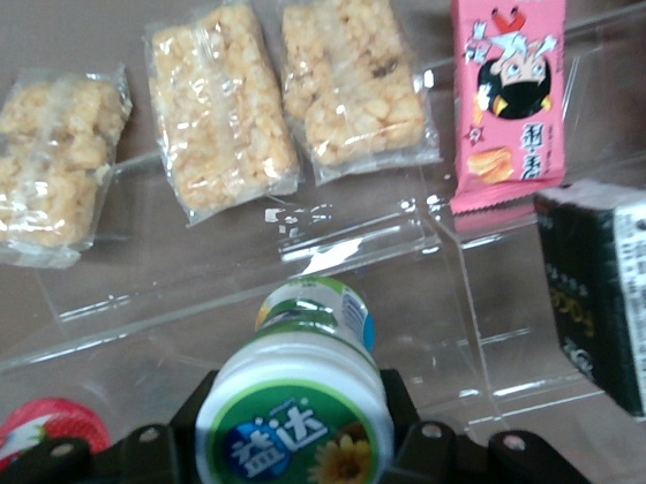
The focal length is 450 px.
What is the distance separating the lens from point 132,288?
29.4 cm

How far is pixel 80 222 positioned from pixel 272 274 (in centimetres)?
11.3

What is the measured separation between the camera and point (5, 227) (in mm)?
233

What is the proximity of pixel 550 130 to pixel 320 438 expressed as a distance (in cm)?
17.2

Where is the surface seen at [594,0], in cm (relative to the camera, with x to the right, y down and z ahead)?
(15.7, -14.0, 24.8)

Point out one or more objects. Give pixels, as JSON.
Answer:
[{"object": "clear stand", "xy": [249, 292]}]

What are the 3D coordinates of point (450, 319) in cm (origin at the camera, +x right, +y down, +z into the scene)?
(8.2, 5.0, 28.6)

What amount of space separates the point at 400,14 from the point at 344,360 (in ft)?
0.71

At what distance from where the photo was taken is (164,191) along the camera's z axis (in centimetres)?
28.2

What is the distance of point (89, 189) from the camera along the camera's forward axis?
24.3cm

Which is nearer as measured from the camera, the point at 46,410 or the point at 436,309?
the point at 46,410

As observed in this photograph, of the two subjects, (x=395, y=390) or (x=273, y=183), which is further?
(x=273, y=183)

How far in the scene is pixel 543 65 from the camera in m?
0.20

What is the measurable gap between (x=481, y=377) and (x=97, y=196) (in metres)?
0.26

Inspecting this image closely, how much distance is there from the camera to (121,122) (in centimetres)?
26.3

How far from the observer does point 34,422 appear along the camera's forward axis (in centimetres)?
19.7

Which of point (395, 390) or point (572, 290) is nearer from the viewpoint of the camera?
point (395, 390)

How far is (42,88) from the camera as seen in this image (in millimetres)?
258
